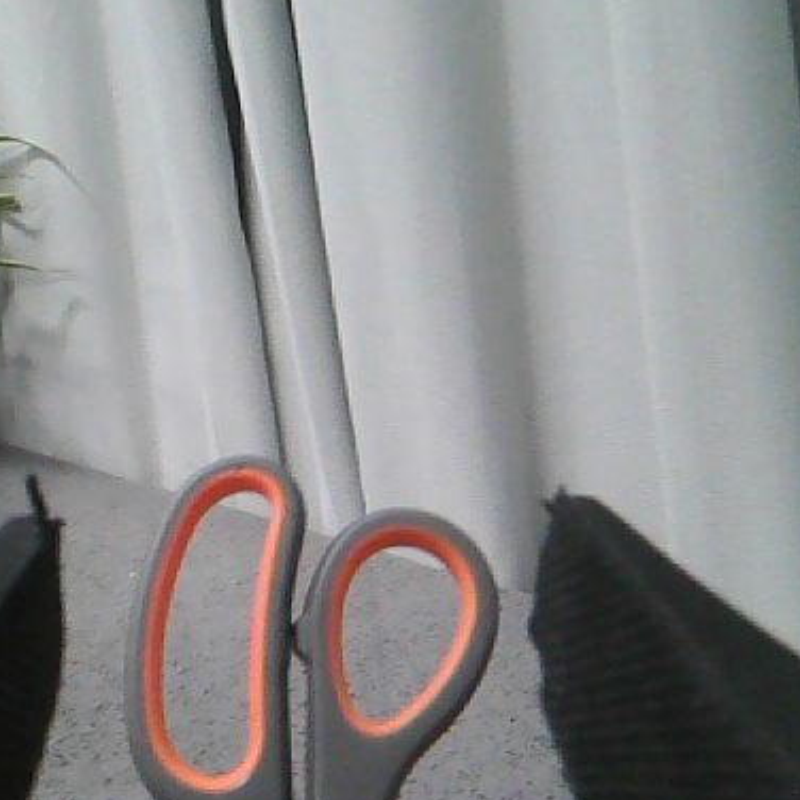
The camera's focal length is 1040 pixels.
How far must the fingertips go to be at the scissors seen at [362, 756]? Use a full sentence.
Measured at the fingertips, my distance to the scissors seen at [362, 756] is 10.0 cm.
